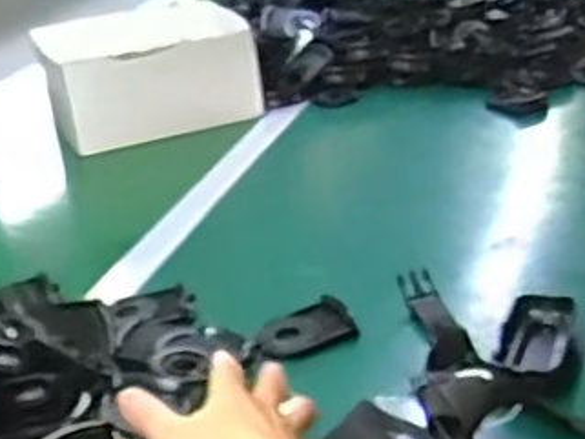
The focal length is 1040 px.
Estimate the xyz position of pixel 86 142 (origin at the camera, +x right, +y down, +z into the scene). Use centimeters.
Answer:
(-24.3, -9.0, 127.3)

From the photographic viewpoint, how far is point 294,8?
59.05 inches

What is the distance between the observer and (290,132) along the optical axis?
4.389 feet

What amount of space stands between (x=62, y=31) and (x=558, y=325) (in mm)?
791

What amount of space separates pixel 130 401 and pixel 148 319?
10.42 inches

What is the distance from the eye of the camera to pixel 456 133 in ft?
4.335

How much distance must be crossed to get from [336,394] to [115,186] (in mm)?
593

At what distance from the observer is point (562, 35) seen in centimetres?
142.4

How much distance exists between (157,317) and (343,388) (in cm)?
17.1

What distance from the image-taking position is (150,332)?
0.851m

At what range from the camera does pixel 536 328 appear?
0.807 m

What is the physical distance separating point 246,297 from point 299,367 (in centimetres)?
37.3

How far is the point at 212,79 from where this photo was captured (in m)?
1.293

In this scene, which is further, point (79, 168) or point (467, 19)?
point (467, 19)

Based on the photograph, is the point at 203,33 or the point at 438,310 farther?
the point at 203,33

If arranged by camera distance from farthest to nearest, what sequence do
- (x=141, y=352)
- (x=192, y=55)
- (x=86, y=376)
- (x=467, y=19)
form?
(x=467, y=19) → (x=192, y=55) → (x=141, y=352) → (x=86, y=376)

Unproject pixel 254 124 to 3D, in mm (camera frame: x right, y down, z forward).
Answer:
(-48, -121, 1345)

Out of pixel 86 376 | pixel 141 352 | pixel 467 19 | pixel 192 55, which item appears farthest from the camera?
pixel 467 19

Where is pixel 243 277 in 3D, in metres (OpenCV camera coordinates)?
(-0.057, 0.069, 1.224)

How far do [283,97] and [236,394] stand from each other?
83.2 centimetres

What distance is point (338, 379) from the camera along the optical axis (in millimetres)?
819

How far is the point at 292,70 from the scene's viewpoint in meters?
1.400

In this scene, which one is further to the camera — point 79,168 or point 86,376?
point 79,168
